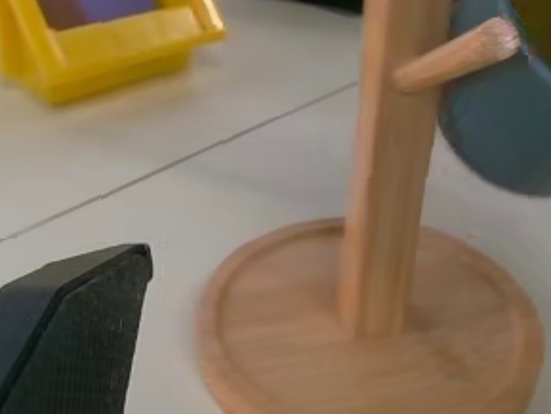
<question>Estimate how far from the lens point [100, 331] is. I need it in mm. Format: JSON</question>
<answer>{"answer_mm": 86}</answer>
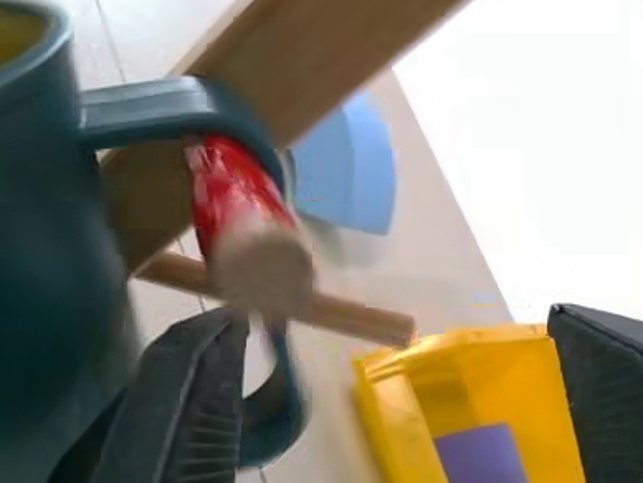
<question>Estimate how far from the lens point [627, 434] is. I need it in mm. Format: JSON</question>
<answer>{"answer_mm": 76}</answer>
